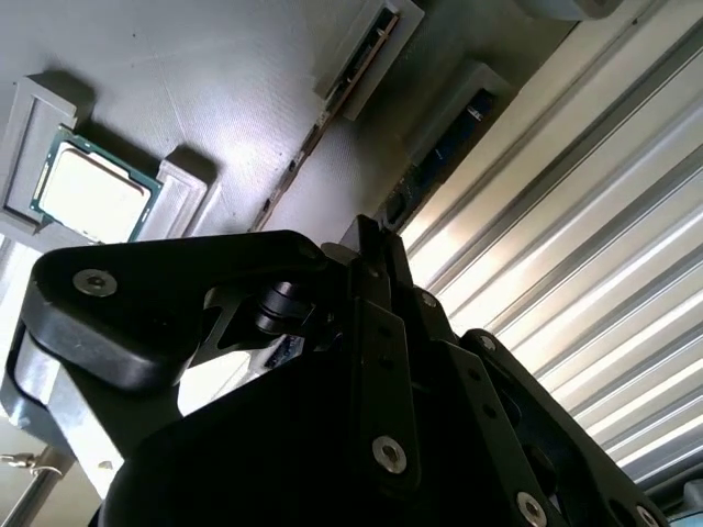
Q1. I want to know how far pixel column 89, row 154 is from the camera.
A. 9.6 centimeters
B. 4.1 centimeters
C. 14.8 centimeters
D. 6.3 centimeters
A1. C. 14.8 centimeters

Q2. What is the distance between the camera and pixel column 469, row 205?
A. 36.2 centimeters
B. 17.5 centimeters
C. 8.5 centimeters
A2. B. 17.5 centimeters

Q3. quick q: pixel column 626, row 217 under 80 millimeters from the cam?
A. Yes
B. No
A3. B. No

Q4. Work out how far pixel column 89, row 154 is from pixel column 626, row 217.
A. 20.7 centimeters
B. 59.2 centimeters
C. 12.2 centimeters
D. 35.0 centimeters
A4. A. 20.7 centimeters

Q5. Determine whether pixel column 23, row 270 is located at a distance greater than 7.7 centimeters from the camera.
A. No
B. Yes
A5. B. Yes

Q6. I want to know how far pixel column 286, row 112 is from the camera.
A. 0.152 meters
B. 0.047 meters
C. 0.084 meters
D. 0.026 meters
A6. A. 0.152 meters

